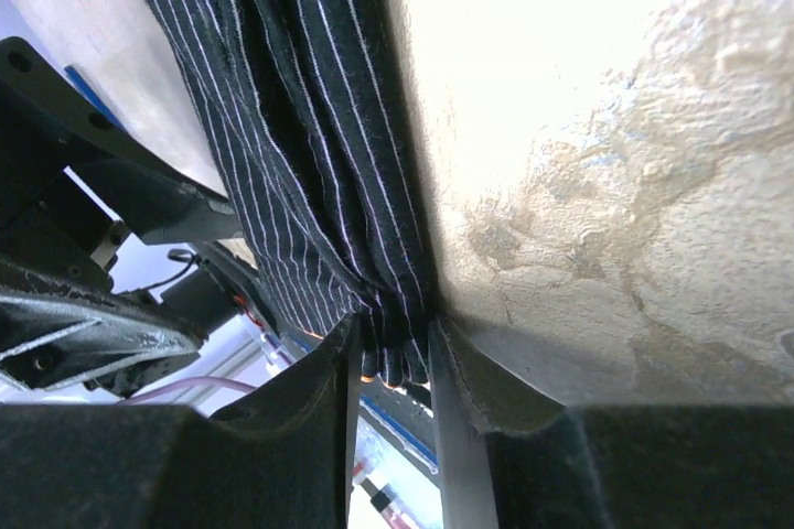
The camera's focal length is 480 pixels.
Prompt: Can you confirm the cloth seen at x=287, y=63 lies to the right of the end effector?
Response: no

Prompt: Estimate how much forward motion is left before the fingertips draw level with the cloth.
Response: 0.7in

